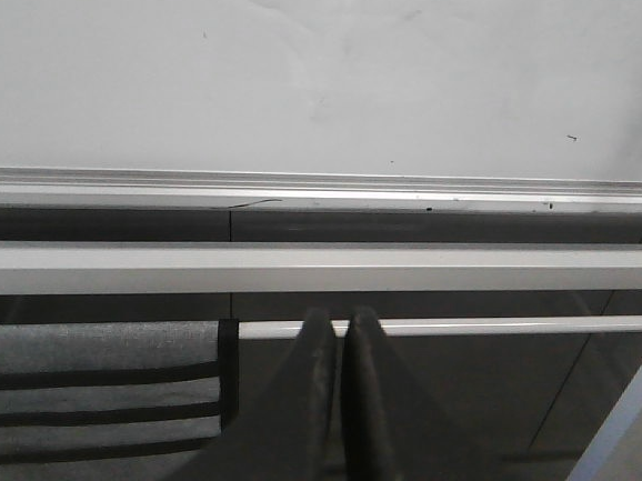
Prompt: If the robot grabbed at the view's centre and missed the grey striped fabric near (99, 382), on which side of the grey striped fabric near (99, 382) did that attempt land, right or left? Return JSON.
Response: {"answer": "right"}

Prompt: If someone accidentally deleted half the image and the part of the grey striped fabric near (99, 382) survived, which half went, right or left? Return JSON.
Response: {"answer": "right"}

